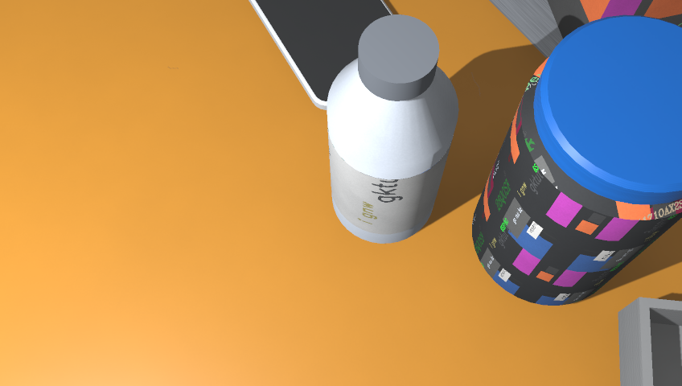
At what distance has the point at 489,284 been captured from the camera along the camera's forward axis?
392 millimetres

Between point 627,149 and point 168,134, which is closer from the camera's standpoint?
point 627,149

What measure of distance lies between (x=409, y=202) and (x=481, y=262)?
0.210 feet

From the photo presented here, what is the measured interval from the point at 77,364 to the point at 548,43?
1.035 ft

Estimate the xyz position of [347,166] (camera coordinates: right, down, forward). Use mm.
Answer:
(3, -12, 328)

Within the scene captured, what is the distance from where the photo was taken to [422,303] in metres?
0.39

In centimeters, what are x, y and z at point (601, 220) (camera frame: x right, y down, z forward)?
(9.4, 1.0, 27.2)

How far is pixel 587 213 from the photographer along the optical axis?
0.891ft

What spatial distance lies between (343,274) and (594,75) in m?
0.18

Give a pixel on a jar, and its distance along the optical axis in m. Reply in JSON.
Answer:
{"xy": [586, 162], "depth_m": 0.254}

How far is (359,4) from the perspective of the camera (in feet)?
1.48

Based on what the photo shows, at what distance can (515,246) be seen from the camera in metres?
0.34

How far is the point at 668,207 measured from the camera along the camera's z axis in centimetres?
26.6

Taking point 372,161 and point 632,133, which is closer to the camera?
point 632,133

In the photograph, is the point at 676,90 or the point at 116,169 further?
the point at 116,169

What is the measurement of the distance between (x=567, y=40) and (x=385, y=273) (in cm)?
16.7

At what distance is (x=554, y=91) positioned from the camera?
264 mm

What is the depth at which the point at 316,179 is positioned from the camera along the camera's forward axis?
16.35 inches
